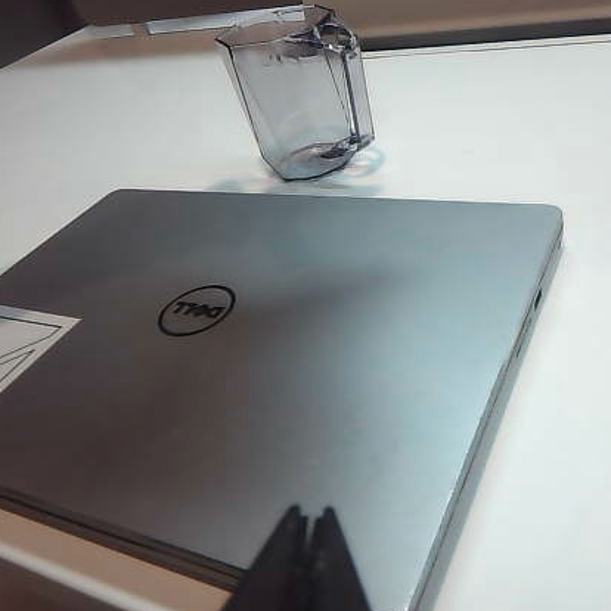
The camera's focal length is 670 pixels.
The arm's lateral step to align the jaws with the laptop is 7.3 cm to the left.
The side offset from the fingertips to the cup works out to 5.1 cm to the left.
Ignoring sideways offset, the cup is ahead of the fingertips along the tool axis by 37.6 cm.
